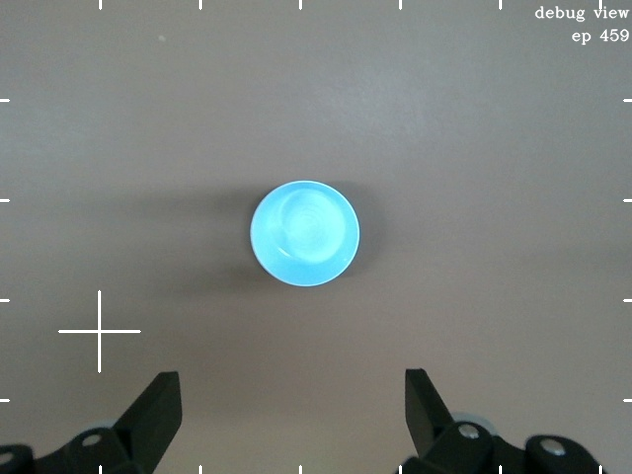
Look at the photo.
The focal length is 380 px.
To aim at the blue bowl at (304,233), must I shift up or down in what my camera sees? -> Up.
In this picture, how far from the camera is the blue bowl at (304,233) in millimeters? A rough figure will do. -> 468 millimeters.
